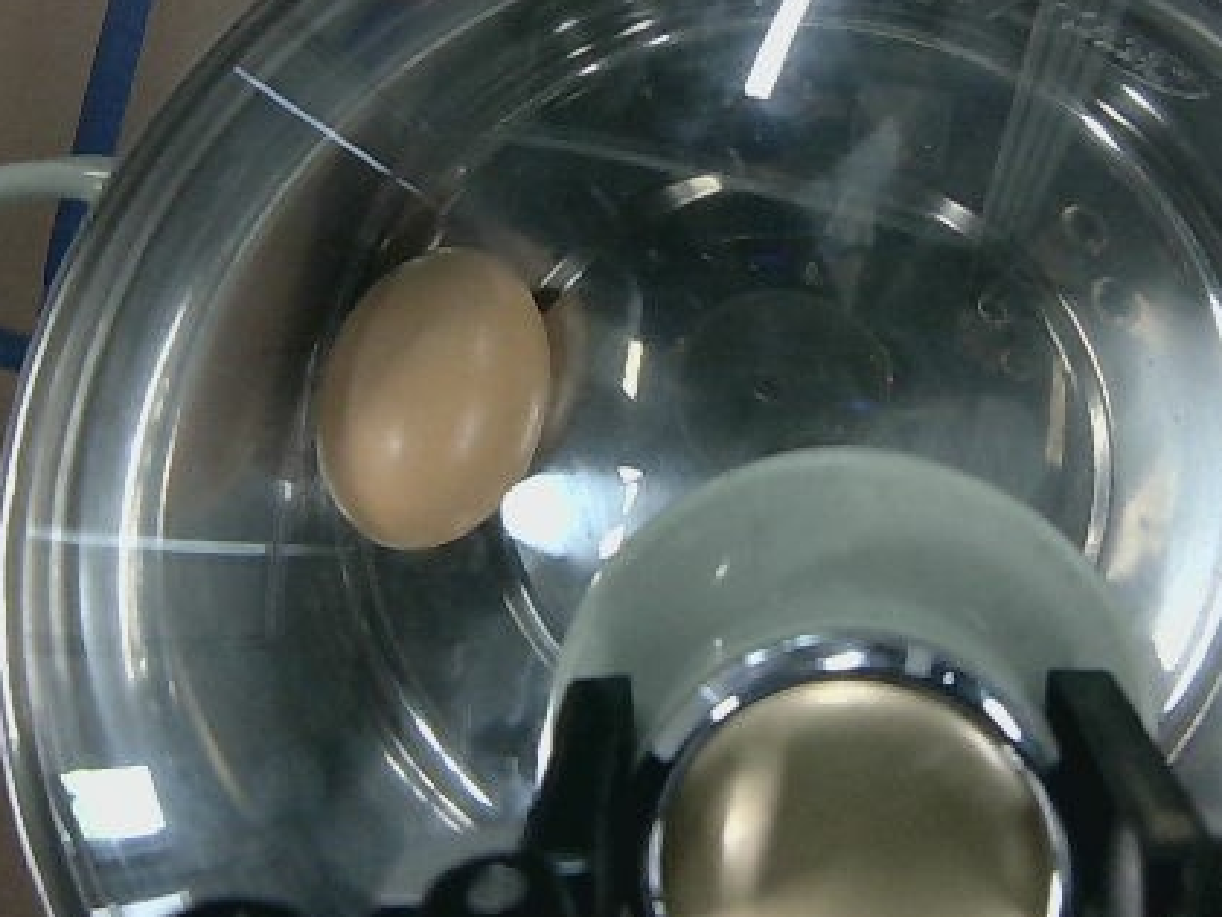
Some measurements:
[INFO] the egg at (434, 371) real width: 43 millimeters
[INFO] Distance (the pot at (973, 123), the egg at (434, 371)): 114 millimeters
